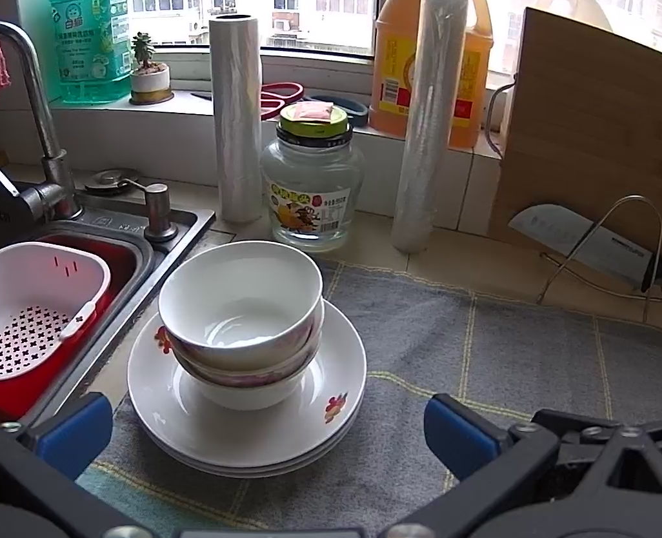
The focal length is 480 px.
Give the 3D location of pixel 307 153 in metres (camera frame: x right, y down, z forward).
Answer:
(-0.023, -0.120, 0.492)

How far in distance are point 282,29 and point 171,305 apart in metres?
0.526

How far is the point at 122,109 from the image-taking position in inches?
24.60

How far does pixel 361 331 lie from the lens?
17.93 inches

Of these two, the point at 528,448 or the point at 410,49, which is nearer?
the point at 528,448

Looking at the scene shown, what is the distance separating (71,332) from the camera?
0.394 m

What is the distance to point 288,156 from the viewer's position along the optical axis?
0.503m

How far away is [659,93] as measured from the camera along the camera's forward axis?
1.349 ft

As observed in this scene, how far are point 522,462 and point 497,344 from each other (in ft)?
1.300

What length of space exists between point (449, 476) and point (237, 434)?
16.4 centimetres

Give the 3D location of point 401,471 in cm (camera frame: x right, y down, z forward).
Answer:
(5.6, 15.2, 34.1)

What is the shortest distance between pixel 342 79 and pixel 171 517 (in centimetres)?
58.7

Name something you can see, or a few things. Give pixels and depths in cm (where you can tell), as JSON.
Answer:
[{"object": "red basin", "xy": [24, 387], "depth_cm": 35.8}, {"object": "white strainer basket", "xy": [17, 315], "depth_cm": 50.8}, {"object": "glass jar", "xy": [313, 186]}, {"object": "plates", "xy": [339, 406], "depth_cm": 34.3}, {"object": "bowls", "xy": [242, 302], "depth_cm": 35.2}]

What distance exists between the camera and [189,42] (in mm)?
700

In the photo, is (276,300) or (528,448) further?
(276,300)

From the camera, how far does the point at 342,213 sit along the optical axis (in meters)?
0.535

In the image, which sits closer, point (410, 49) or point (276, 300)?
point (276, 300)

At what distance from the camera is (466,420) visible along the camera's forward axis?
0.124 m
